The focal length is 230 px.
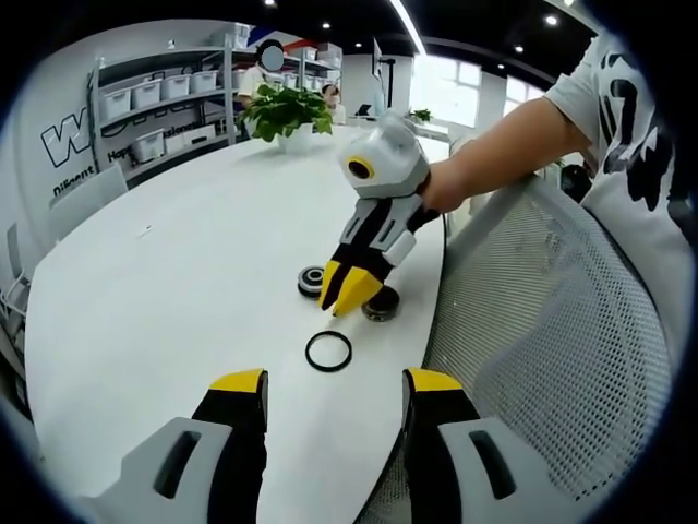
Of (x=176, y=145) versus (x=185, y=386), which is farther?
(x=176, y=145)

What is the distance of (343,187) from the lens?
54.3 centimetres

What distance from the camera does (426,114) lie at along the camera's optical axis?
3.187 metres

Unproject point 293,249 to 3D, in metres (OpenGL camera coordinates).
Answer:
(-0.077, 0.027, -0.342)

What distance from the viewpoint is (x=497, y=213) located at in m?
0.282

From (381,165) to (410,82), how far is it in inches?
219.93

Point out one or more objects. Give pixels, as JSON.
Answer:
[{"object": "ring", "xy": [328, 352]}]

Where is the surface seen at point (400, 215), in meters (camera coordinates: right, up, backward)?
(0.051, 0.048, -0.205)

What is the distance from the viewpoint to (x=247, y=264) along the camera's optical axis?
311 millimetres

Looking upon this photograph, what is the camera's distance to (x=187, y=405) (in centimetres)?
15.2

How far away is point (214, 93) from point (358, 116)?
1498mm

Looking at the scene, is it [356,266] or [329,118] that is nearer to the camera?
[356,266]

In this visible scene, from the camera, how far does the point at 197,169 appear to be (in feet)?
2.504

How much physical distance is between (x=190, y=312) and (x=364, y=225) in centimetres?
23.7

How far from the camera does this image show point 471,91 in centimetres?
337.8

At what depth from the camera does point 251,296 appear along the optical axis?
10.49 inches

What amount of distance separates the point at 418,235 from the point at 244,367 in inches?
13.05

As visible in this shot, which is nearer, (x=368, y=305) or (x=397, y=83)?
(x=368, y=305)
